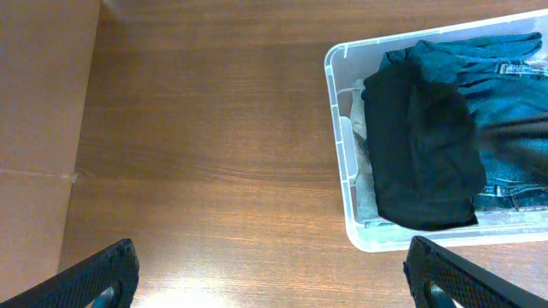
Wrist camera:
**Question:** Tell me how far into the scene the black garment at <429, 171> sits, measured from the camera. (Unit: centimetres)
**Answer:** About 35.5 cm.

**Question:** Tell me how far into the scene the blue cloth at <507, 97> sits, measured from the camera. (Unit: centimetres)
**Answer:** About 37.7 cm.

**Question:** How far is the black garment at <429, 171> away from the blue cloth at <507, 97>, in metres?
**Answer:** About 0.159 m.

